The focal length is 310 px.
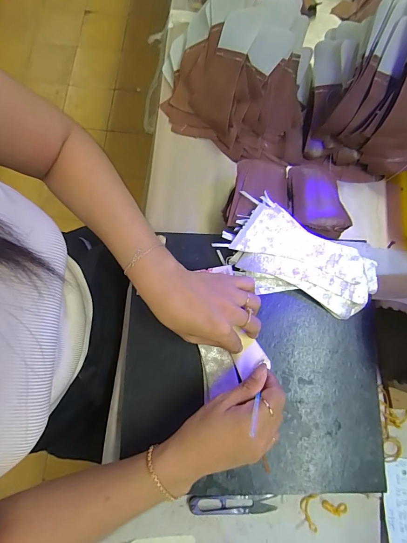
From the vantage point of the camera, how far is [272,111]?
439 millimetres

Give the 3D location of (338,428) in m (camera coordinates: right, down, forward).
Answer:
(0.157, 0.183, 0.365)

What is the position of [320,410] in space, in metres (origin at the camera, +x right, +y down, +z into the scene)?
(0.138, 0.165, 0.370)

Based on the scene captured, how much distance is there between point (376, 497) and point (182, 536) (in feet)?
0.763

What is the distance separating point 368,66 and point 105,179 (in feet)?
1.108

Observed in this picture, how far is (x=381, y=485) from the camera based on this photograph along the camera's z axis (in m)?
0.353

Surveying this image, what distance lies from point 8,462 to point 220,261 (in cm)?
28.6

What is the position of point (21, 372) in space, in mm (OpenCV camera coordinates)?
(-131, 73, 226)

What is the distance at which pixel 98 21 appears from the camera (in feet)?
4.513

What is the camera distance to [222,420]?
296 mm

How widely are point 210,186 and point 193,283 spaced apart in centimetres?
19.1

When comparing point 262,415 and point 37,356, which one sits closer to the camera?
point 37,356

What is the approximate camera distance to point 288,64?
0.434 meters

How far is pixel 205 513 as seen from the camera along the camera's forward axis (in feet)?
1.181

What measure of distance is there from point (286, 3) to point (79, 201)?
0.369m

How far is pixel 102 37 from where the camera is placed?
1.375m

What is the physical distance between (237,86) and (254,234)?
21.0 cm

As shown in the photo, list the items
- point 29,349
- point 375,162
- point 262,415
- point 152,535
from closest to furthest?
point 29,349
point 262,415
point 152,535
point 375,162

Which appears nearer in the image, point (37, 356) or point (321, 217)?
point (37, 356)

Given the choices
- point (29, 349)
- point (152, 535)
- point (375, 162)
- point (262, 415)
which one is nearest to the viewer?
point (29, 349)

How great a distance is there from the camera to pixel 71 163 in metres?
0.330

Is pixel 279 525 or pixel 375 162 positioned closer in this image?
pixel 279 525

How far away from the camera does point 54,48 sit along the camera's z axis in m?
1.413
